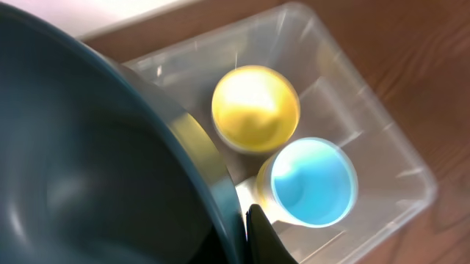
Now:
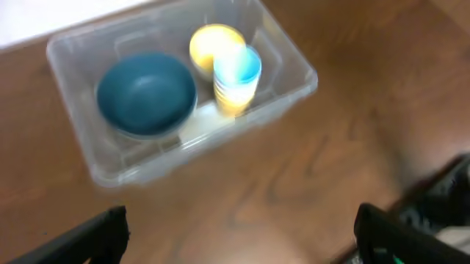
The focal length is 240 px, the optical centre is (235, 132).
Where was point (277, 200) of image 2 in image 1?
out of view
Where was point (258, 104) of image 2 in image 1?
hidden
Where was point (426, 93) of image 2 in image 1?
out of view
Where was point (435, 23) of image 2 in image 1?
out of view
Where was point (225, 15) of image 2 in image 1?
[264, 51]
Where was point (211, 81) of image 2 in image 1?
[242, 151]
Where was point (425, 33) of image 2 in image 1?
out of view
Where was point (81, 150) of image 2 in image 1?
out of view
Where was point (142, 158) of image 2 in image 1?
out of view
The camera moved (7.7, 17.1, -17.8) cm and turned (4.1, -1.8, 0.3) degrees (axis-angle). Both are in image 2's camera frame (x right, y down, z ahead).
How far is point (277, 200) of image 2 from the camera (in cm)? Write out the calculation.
Match in image 1: out of view, so can't triangulate
Estimated depth: about 46.7 cm
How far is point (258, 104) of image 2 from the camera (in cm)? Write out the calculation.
Match in image 1: hidden, so can't triangulate
Estimated depth: about 53.4 cm
